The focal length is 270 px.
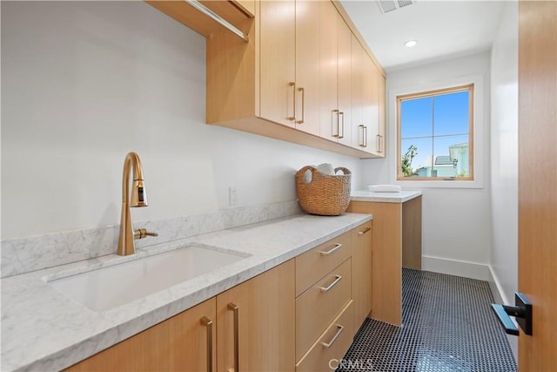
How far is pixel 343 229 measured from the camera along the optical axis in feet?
5.12

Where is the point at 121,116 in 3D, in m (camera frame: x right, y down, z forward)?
(-0.63, -0.28, 1.08)

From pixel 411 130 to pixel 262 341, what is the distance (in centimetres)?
325

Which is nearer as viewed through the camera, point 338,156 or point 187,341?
point 187,341

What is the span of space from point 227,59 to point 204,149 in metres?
0.46

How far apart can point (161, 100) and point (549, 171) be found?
1.31 m

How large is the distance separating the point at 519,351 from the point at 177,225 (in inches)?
49.7

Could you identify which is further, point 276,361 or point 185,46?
point 185,46

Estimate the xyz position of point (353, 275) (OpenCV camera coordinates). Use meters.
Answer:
(0.49, 0.58, 1.75)

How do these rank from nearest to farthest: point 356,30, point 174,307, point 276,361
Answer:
point 174,307 → point 276,361 → point 356,30

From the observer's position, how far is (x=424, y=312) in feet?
7.32

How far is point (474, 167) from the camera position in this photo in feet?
9.73

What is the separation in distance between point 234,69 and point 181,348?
1.15 m

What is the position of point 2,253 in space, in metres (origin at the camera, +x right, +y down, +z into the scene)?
(-0.80, 0.20, 0.78)

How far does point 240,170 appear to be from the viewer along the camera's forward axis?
1.65 metres

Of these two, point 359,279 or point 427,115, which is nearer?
point 359,279

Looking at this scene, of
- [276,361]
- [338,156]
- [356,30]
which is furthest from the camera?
[338,156]

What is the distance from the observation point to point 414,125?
3.37 meters

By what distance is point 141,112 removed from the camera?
3.76 feet

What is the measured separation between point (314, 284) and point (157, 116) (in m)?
1.04

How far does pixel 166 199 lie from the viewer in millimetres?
1237

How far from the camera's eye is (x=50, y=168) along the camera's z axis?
0.89m

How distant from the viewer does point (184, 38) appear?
1315mm
